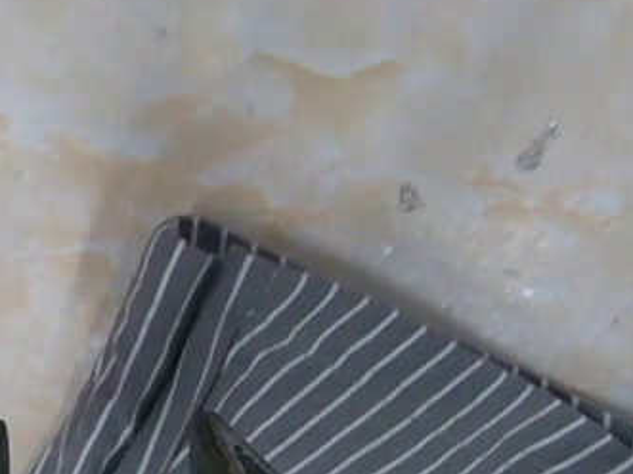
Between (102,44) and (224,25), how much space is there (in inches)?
0.97

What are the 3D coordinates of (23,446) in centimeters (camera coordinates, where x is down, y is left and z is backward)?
(5.0, 7.0, -18.8)

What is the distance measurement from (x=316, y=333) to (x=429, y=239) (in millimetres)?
30

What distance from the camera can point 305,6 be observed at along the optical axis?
16.7cm

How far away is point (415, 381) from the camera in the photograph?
181 mm

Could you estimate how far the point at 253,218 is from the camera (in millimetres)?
177

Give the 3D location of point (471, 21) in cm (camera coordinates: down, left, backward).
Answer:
(-4.0, -2.8, -17.0)

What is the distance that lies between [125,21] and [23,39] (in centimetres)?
2.1

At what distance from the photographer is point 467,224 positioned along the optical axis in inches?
7.09

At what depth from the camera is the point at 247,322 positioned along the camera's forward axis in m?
0.17

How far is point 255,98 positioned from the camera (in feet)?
0.56

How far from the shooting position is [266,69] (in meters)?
0.17

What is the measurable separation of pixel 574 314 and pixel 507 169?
0.04 metres

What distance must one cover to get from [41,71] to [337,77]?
0.196ft

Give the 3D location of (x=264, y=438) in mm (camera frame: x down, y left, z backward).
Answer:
(45, 11, -183)

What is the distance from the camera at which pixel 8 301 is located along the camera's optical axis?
0.584 feet

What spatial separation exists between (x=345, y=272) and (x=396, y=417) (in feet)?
0.11

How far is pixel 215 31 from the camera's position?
0.17 meters
